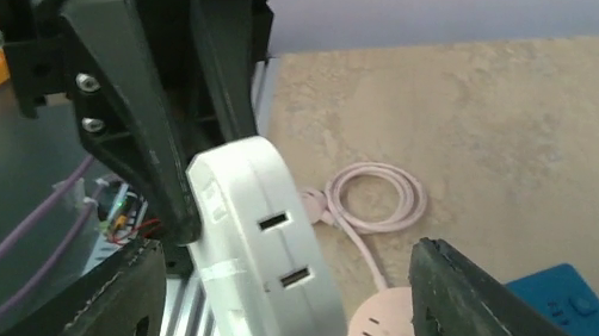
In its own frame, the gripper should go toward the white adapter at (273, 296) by 3 millimetres to the left and 8 millimetres down.
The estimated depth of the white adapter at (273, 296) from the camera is 99 millimetres.
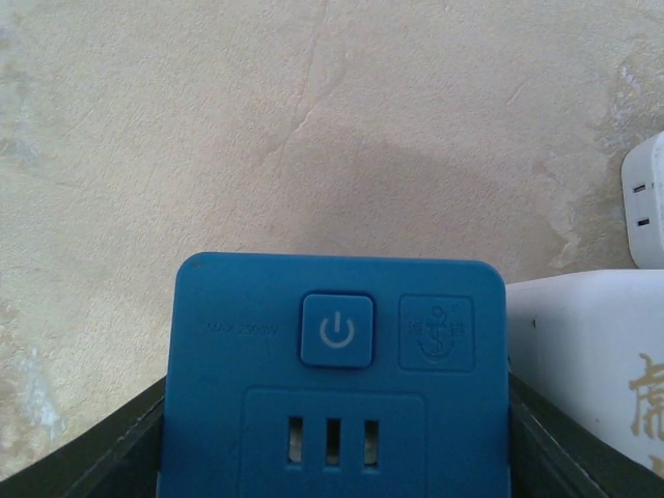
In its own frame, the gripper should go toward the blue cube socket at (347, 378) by 2 millimetres to the right and 24 millimetres up.
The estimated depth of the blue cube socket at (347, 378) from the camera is 65 millimetres.
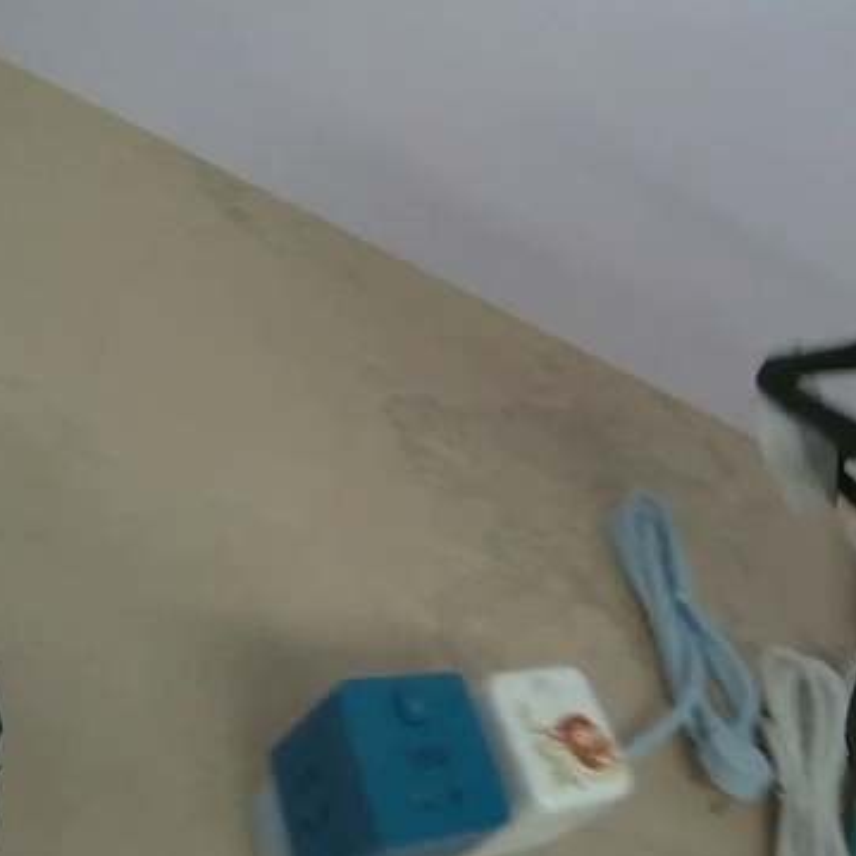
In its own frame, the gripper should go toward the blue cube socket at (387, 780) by 10 millimetres to the left and 187 millimetres down.
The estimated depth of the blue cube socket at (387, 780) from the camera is 314 millimetres.
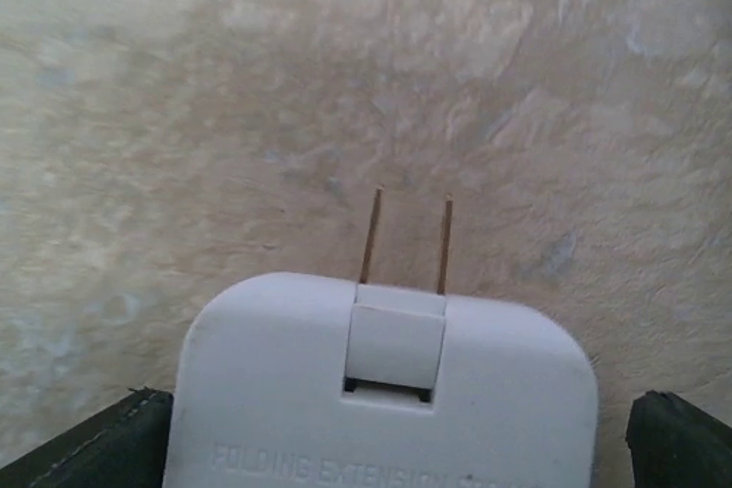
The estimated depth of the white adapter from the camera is 83 millimetres.
